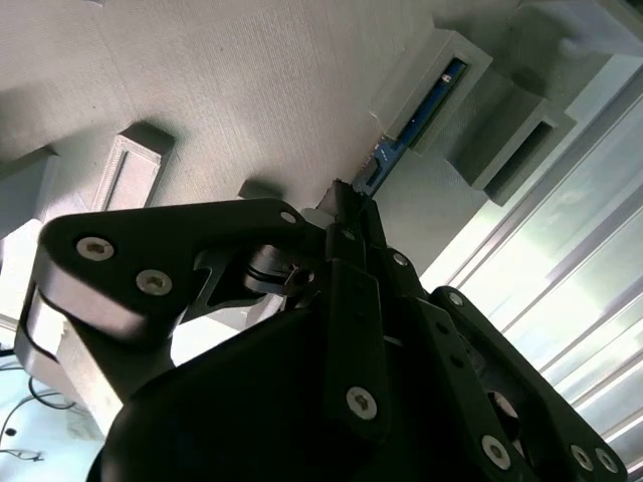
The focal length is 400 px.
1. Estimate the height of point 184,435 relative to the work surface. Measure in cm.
11.6 centimetres
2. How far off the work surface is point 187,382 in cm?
10.8 centimetres
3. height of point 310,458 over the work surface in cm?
11.5 centimetres
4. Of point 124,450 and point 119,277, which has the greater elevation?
Point 124,450
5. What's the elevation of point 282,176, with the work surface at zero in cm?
0.0 centimetres
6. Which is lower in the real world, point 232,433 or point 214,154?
Point 214,154
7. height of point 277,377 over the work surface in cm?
10.2 centimetres
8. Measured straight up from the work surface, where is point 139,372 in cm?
10.2 centimetres
